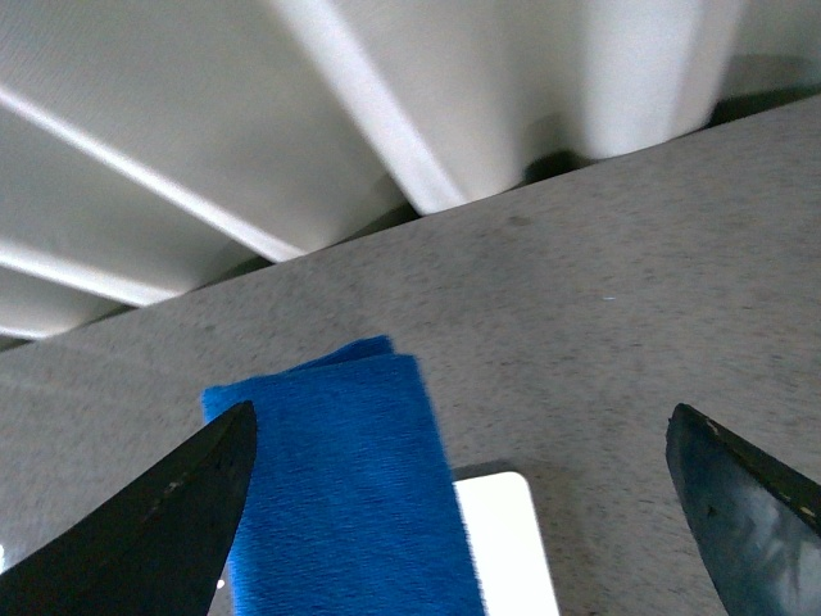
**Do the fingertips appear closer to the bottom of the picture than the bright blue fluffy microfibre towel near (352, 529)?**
no

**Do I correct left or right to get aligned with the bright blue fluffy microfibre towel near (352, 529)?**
left

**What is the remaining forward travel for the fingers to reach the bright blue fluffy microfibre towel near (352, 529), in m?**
0.055

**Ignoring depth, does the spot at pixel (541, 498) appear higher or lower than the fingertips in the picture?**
lower

